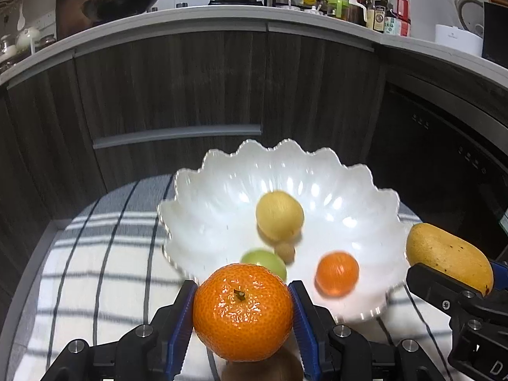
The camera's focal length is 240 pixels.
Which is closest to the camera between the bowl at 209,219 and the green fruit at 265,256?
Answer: The green fruit.
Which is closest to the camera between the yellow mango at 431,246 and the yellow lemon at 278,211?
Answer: The yellow mango.
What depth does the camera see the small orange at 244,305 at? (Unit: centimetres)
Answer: About 9.0 centimetres.
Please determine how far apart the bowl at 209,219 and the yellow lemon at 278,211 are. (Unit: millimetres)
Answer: About 91 millimetres.
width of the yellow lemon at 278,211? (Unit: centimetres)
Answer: About 5.4 centimetres.
